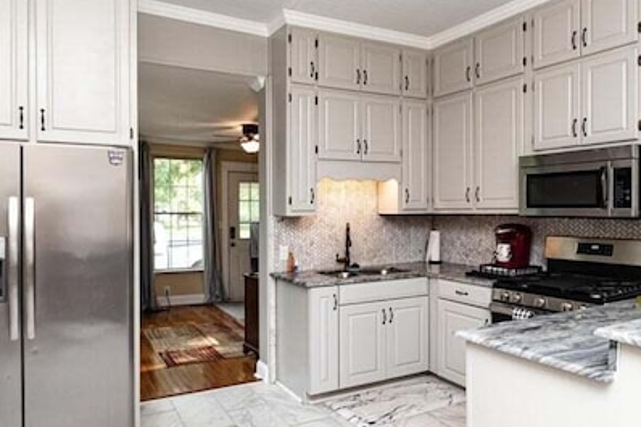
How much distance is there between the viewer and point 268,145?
13.2 ft

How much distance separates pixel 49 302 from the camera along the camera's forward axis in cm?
252

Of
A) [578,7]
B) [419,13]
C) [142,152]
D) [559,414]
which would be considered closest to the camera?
[559,414]

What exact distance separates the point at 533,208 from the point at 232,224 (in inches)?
211

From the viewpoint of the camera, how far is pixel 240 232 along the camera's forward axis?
8.07 m

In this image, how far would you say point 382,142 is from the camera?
412cm

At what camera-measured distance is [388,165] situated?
13.7ft

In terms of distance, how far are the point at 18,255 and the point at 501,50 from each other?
10.6 feet

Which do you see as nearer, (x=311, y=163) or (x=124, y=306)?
(x=124, y=306)

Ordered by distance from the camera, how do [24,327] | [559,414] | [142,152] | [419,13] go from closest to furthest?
[559,414]
[24,327]
[419,13]
[142,152]

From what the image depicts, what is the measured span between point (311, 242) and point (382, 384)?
1.21m

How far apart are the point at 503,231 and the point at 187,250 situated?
5132 mm

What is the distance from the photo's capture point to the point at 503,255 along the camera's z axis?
12.6 feet

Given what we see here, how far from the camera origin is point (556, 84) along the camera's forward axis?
10.8ft

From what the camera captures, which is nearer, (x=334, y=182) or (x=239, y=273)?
(x=334, y=182)

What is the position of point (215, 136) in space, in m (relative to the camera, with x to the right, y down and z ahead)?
(-1.45, -1.06, 7.21)

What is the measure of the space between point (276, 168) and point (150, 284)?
409cm

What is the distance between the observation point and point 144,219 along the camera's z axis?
7120 millimetres

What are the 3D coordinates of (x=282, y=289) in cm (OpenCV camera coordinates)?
(-29, 58, 401)

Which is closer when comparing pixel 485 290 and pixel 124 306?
pixel 124 306

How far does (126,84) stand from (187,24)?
114 cm

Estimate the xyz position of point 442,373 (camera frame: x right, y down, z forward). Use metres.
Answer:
(0.91, 1.19, 3.91)

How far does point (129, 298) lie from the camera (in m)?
2.71
